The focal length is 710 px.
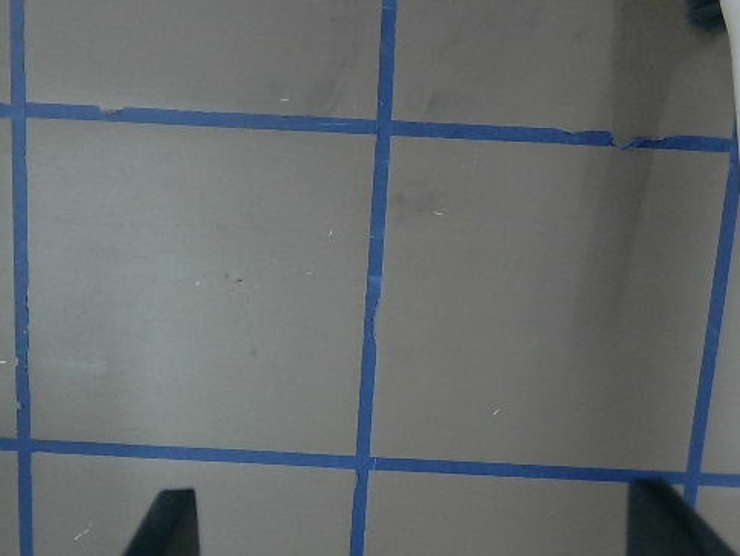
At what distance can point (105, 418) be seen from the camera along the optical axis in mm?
506

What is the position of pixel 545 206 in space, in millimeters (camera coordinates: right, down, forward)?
(119, -49, 479)

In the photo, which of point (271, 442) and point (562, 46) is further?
point (271, 442)

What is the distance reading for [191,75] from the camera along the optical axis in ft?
1.50

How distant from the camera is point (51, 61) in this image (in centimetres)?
45.4

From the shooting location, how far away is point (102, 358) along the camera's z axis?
497mm

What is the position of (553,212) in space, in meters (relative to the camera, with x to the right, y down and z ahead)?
(0.124, -0.044, 0.480)

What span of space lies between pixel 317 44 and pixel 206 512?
34.1 centimetres

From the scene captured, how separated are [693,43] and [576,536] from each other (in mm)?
355

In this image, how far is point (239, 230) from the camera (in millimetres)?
480

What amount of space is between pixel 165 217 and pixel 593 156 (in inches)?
11.46

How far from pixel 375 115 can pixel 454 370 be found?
18.6 cm

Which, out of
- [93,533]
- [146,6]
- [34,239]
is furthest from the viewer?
[93,533]

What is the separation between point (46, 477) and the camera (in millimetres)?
515

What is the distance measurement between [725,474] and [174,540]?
497mm

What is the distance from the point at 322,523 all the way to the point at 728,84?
1.357 feet

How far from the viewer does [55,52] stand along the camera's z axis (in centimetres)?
45.3

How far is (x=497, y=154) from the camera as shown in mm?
471

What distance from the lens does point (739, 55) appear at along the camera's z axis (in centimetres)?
40.6

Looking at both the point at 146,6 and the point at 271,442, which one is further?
the point at 271,442

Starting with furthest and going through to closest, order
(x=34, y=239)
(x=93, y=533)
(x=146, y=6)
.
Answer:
1. (x=93, y=533)
2. (x=34, y=239)
3. (x=146, y=6)

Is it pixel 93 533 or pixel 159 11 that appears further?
pixel 93 533

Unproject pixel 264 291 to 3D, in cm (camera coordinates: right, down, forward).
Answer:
(-7.3, 0.9, 48.8)
